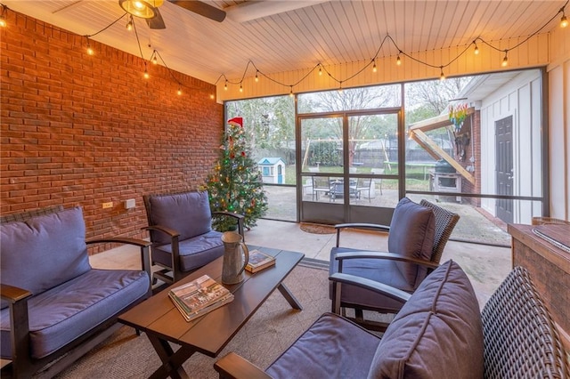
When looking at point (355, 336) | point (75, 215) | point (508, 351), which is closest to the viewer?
point (508, 351)

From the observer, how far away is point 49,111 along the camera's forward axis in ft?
10.0

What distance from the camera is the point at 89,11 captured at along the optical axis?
2910 millimetres

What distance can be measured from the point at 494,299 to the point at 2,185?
4.07m

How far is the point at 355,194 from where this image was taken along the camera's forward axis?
4.81 meters

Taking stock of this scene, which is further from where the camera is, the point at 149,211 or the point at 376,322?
the point at 149,211

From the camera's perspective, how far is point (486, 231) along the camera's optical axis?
3979mm

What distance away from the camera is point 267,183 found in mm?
5453

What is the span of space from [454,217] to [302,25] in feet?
9.11

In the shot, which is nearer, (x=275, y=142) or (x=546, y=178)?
(x=546, y=178)

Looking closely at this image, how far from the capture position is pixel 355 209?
483cm

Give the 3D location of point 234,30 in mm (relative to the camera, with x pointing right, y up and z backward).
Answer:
(-641, 2025, -3385)

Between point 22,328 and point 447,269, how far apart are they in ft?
6.78

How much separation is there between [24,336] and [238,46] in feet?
12.5

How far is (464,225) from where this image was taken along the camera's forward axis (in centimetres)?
410

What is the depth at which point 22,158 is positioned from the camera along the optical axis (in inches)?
112

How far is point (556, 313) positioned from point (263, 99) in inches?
195

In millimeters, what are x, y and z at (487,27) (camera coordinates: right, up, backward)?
(2536, 2034, -3326)

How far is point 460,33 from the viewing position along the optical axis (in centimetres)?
347

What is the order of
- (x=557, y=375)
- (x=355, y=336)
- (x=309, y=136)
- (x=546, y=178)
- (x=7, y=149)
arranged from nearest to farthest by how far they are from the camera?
(x=557, y=375), (x=355, y=336), (x=7, y=149), (x=546, y=178), (x=309, y=136)

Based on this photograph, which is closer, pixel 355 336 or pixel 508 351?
pixel 508 351

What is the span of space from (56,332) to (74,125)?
9.09 feet

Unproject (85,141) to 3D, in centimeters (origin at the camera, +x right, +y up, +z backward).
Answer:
(-255, 62, -341)
